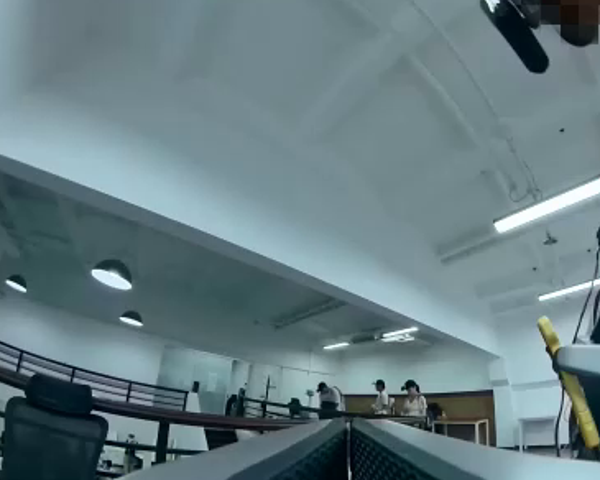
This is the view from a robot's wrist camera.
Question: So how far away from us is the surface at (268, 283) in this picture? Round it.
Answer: 551 centimeters

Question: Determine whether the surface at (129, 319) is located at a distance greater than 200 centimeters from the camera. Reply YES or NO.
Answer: YES

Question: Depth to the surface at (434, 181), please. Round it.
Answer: 295 centimeters

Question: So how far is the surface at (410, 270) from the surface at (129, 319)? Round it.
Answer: 561 centimeters

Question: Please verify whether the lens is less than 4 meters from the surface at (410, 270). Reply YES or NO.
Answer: YES

